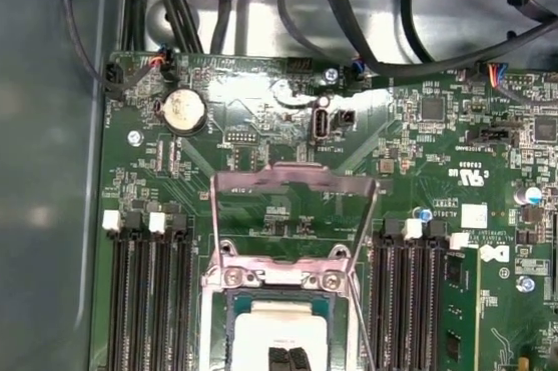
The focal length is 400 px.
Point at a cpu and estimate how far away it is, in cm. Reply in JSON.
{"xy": [275, 337], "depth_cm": 18.1}
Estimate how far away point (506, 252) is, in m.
0.195
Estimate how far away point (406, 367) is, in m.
0.189
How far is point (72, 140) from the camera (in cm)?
17.1
